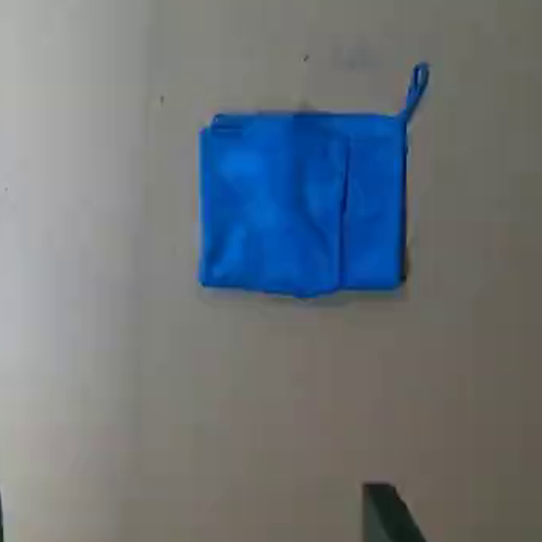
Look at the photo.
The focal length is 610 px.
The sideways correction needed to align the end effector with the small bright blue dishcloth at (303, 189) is 7.6 cm right.
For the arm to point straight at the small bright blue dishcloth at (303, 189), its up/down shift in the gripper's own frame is 8.4 cm up.
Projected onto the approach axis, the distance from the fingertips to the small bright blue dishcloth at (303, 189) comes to 36.0 cm.
